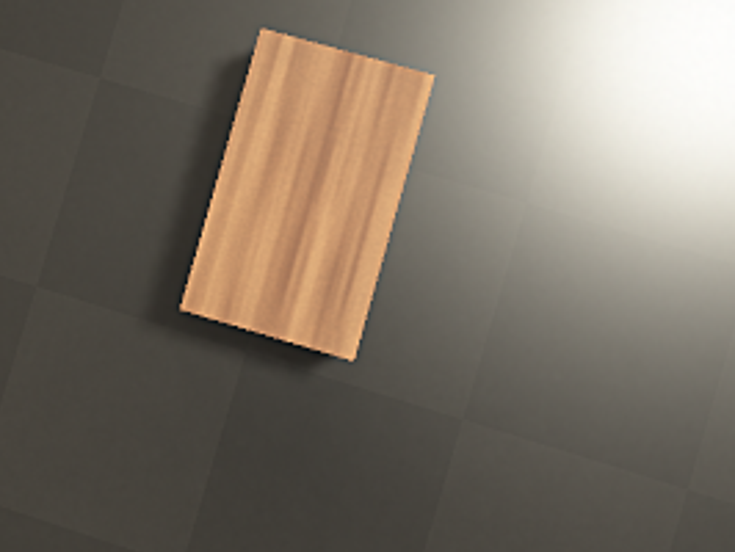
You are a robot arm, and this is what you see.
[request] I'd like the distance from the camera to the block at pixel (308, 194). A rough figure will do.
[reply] Roughly 24 centimetres
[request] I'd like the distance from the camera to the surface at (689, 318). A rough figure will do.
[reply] Roughly 27 centimetres
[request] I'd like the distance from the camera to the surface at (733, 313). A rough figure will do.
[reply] Roughly 27 centimetres
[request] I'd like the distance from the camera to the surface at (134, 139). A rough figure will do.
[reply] Roughly 26 centimetres
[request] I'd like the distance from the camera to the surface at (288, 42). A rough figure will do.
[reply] Roughly 24 centimetres
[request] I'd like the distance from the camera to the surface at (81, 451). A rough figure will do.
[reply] Roughly 26 centimetres
